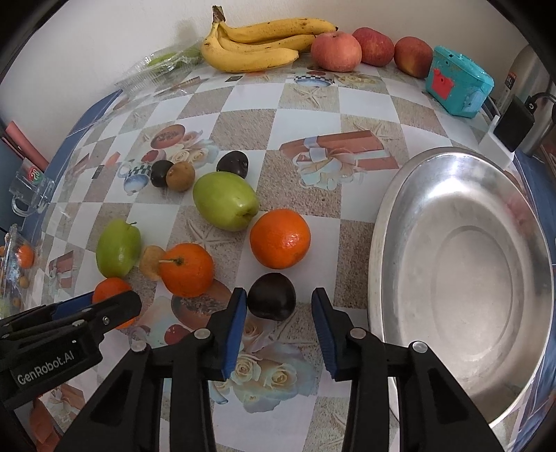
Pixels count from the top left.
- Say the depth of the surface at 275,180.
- I'd say 16.7 centimetres.
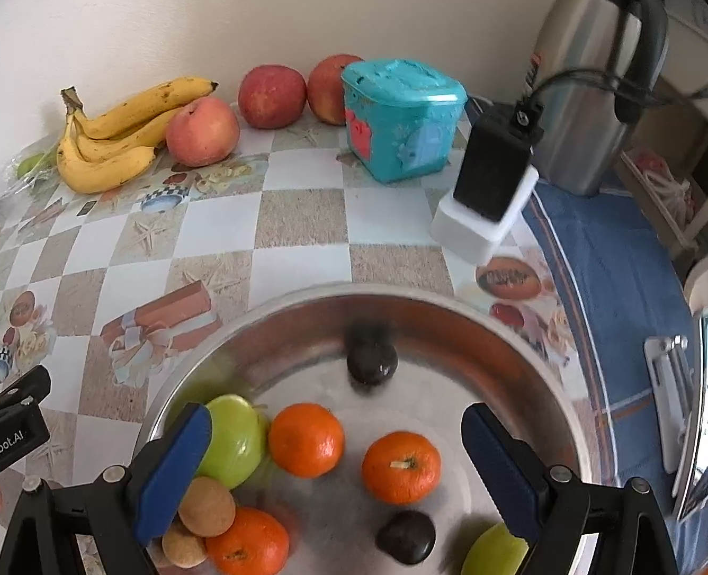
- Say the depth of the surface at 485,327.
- I'd say 15.9 centimetres.
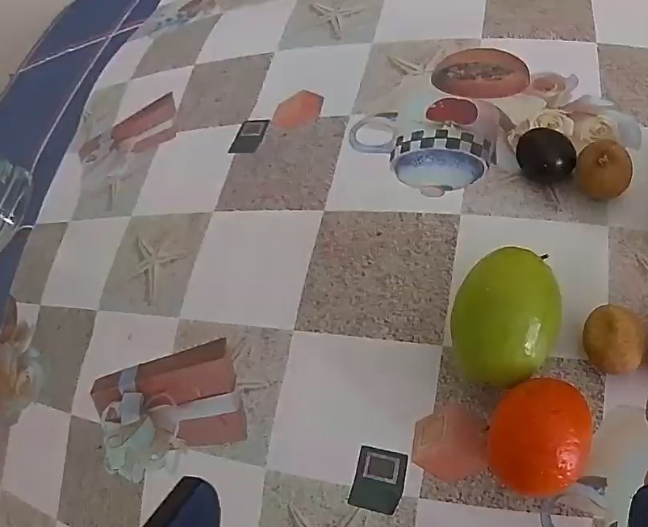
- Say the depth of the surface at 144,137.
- I'd say 32.6 centimetres.
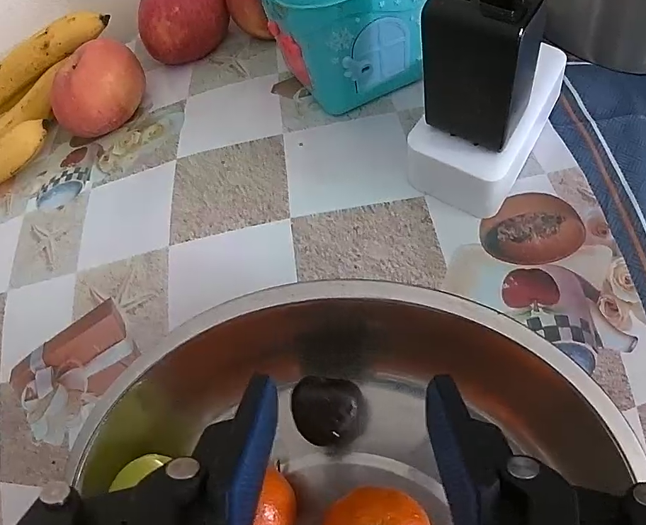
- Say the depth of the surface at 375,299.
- I'd say 15.2 centimetres.
